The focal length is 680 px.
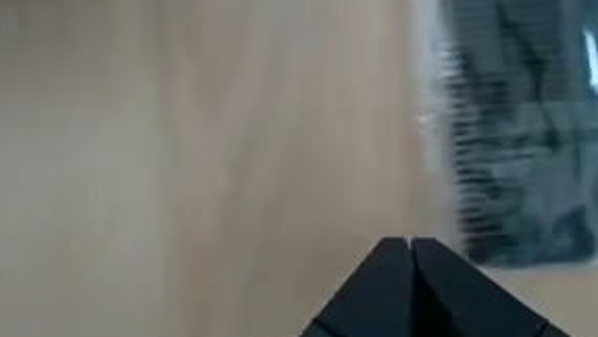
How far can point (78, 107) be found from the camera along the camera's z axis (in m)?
0.115

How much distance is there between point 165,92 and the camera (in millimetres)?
115

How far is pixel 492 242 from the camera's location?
0.384ft

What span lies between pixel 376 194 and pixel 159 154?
0.037 meters

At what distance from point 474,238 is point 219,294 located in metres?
0.045

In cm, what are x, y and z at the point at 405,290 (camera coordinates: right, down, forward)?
(1.3, 1.5, 8.4)

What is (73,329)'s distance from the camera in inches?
4.50

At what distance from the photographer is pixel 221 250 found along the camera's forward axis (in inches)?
4.54

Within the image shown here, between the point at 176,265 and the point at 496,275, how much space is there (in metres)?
0.055

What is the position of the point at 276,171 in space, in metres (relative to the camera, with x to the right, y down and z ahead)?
(-0.004, 0.000, 0.116)

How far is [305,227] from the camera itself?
11.6 centimetres

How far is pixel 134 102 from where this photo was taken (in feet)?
0.377

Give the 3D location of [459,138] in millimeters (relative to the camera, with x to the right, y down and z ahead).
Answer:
(28, -5, 117)

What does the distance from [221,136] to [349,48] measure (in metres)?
0.027

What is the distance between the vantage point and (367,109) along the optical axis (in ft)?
0.382

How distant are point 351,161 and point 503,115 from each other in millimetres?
28

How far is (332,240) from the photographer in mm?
116
